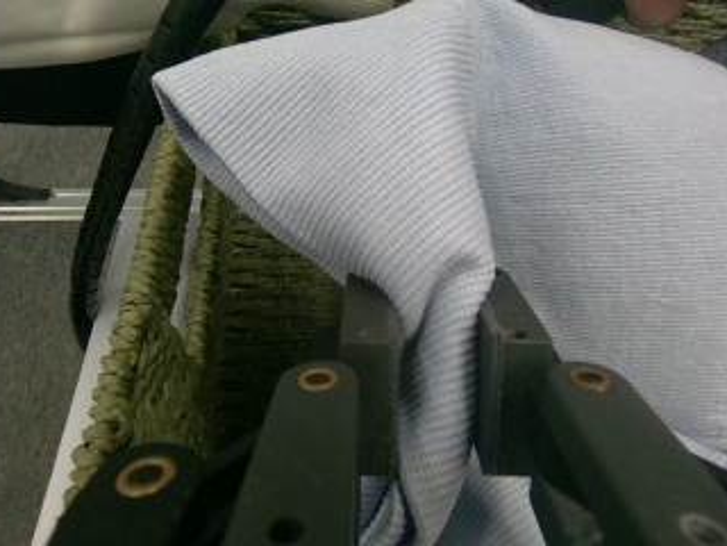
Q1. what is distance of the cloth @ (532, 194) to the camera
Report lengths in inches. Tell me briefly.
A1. Looks like 4.2 inches.

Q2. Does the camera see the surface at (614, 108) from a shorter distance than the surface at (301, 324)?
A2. Yep

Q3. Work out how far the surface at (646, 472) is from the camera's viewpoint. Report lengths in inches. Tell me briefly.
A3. Its depth is about 2.1 inches.

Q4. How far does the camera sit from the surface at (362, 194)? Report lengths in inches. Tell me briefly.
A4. Estimated at 3.5 inches.

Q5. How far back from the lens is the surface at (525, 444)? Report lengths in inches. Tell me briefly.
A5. It's 3.1 inches away.

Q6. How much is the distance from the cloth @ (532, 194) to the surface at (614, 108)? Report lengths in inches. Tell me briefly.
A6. That's roughly 1.0 inches.

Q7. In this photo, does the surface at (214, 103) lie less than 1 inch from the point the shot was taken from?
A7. Nope

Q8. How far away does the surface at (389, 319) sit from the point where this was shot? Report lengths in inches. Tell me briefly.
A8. Looks like 3.2 inches.

